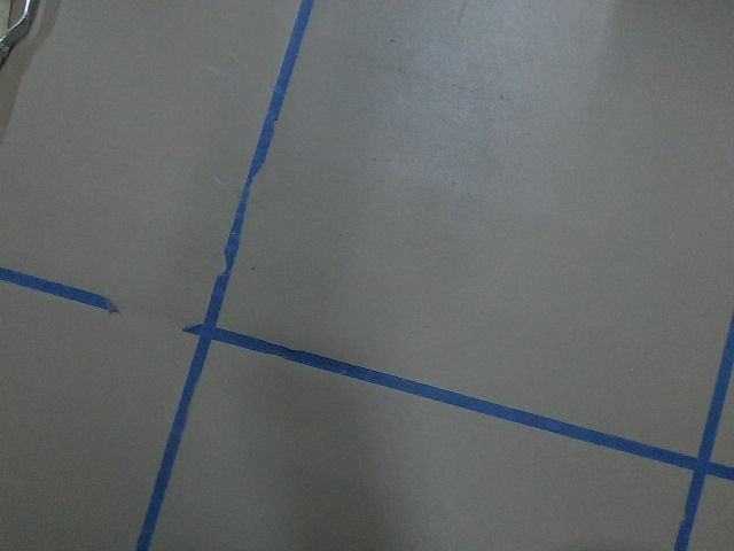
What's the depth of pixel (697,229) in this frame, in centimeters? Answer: Roughly 42.0 centimeters.
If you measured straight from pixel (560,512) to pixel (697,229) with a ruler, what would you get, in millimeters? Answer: Straight line: 247 millimeters.
